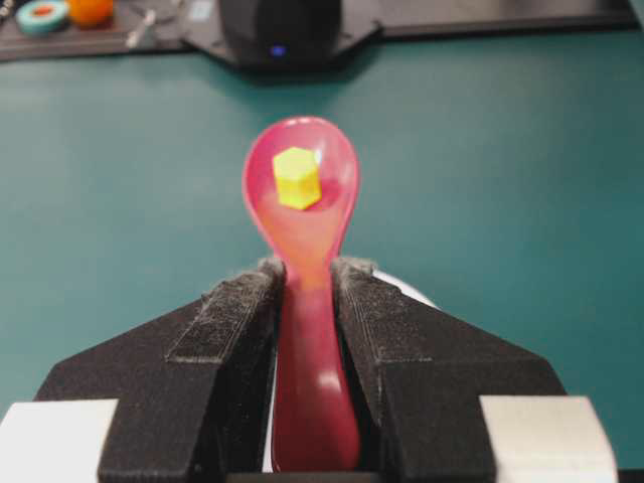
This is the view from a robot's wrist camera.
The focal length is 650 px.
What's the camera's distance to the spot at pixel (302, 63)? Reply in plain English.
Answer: Close to 61.1 cm.
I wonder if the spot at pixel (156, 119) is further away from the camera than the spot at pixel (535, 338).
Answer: yes
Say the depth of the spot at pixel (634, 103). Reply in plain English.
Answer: 58.8 cm or so.
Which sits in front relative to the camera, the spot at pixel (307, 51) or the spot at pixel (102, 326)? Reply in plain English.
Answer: The spot at pixel (102, 326), by the look of it.
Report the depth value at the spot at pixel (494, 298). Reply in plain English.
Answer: Roughly 43.5 cm from the viewpoint.
